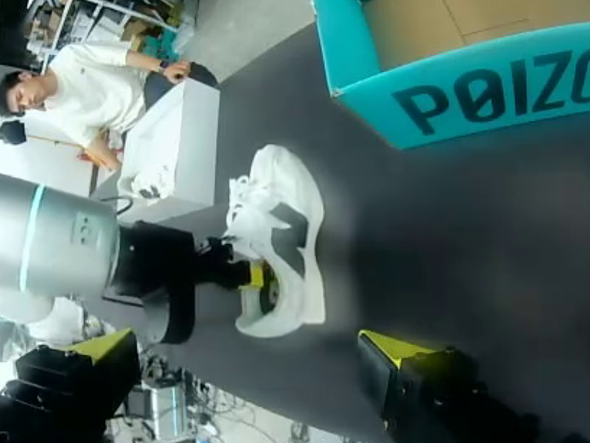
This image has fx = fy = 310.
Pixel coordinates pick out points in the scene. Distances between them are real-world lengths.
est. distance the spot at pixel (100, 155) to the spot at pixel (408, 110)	156 cm.
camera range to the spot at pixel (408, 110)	28 cm.
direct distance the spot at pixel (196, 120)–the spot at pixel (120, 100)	96 cm.
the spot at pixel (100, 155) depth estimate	134 cm.
